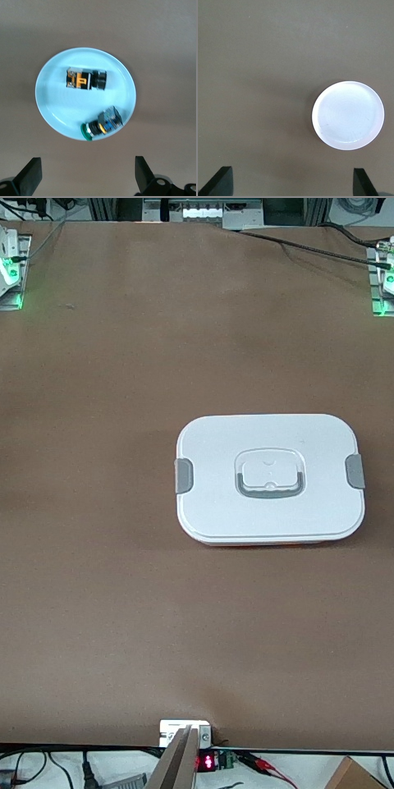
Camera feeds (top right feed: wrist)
[request] depth from camera for the point at <297, 29>
Measure in cm.
[reply] 50.8 cm
[request] Find the depth of the pale pink plate at pixel <348, 115>. Measure in cm.
[reply] 53.5 cm
[request] what is distance of the point at <281, 143> to the camera
Measure in cm.
[reply] 57.3 cm
